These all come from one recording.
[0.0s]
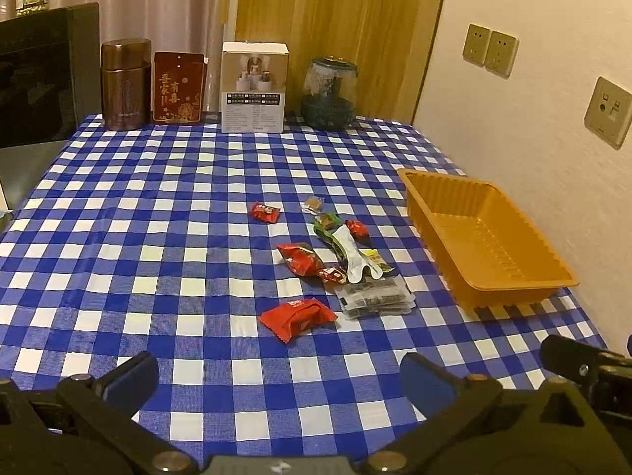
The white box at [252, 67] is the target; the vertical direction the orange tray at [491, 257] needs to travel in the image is up.
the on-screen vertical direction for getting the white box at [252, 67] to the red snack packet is down
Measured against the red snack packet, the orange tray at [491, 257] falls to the right in the image.
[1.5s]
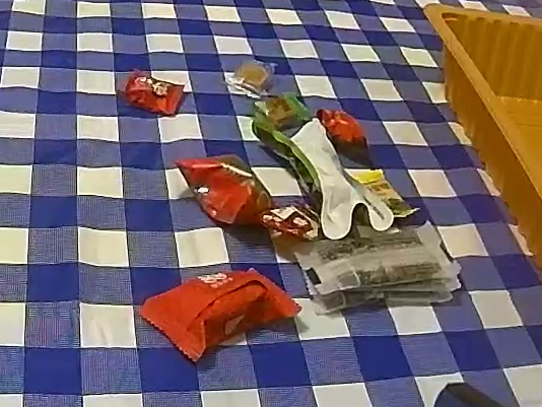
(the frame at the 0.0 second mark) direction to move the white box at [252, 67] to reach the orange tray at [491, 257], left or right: right
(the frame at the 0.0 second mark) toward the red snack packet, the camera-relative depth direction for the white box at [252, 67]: closer
